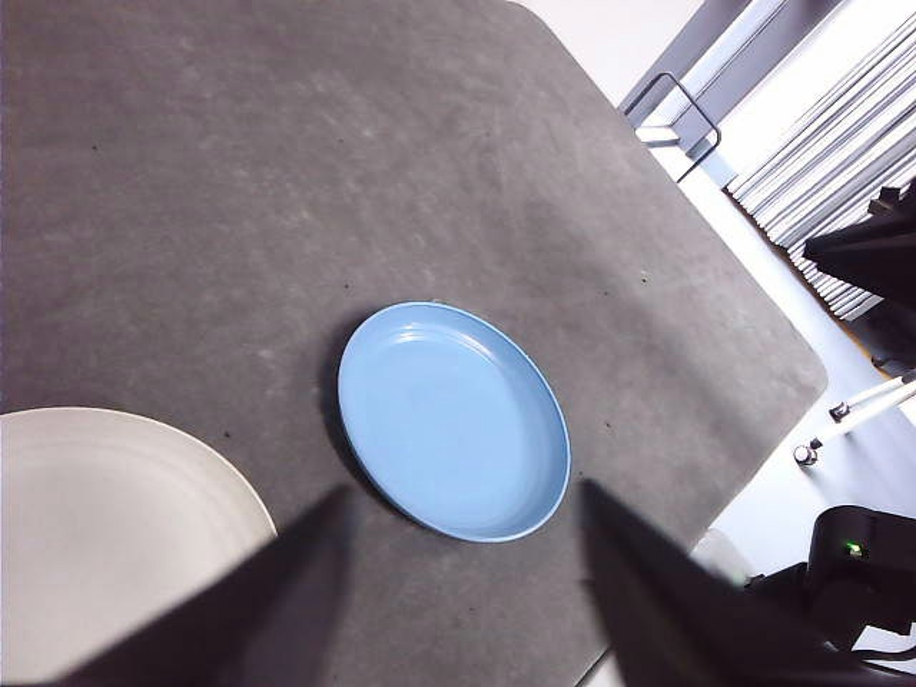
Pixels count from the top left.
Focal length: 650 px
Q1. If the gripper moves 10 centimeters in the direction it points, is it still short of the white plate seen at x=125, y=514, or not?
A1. Yes.

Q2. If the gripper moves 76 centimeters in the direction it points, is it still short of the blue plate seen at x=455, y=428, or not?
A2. No.

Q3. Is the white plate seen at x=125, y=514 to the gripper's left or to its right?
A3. Left.

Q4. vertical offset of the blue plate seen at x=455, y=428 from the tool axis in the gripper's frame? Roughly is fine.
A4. Down: 0.16 meters.

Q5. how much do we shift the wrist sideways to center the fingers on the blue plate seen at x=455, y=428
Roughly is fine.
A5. Left: 0.01 meters.

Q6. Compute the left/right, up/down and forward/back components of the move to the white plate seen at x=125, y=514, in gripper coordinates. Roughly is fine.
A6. Left: 0.18 meters, down: 0.13 meters, forward: 0.19 meters.

